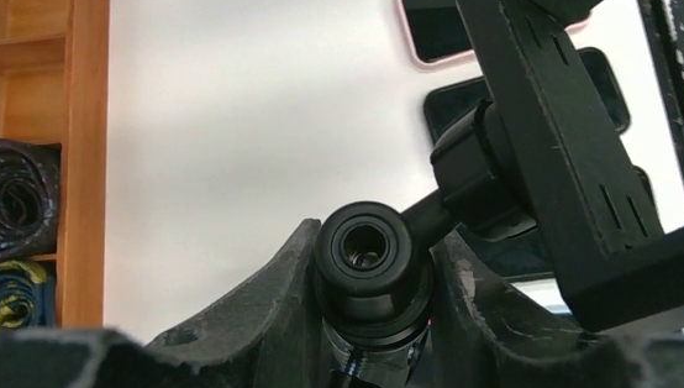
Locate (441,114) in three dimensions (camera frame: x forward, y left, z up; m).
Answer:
(0.408, -0.078, 0.062)

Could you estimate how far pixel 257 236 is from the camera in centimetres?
41.8

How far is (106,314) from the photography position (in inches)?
16.67

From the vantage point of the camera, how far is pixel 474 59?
16.43 inches

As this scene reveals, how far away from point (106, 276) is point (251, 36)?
222 mm

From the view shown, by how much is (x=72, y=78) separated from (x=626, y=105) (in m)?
0.419

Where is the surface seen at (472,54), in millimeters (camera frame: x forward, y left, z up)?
(413, -104, 110)

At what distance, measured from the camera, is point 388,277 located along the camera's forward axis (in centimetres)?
10.2

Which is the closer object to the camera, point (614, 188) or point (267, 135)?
point (614, 188)

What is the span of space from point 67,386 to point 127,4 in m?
0.498

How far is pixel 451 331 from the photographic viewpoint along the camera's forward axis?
0.246 feet

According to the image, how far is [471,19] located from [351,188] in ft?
1.049

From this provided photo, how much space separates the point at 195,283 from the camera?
41.8 cm

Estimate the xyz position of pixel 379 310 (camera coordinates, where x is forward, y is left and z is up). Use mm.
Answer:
(94, -7, -20)

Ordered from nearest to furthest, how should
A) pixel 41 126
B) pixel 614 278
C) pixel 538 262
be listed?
pixel 614 278 → pixel 538 262 → pixel 41 126

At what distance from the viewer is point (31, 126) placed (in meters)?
0.454

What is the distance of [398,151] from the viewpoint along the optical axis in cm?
41.5

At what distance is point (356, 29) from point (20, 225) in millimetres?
294

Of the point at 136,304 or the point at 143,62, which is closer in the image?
the point at 136,304

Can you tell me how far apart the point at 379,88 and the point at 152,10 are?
21.0 cm

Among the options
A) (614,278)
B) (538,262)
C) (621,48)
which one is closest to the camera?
(614,278)

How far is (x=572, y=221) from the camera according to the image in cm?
7.8
